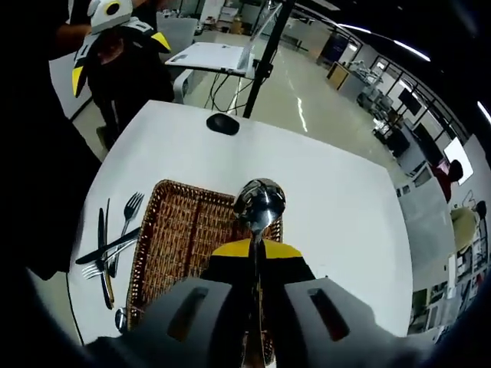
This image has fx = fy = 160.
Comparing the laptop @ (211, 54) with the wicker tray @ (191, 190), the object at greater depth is the laptop.
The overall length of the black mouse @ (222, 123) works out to 10.0 cm.
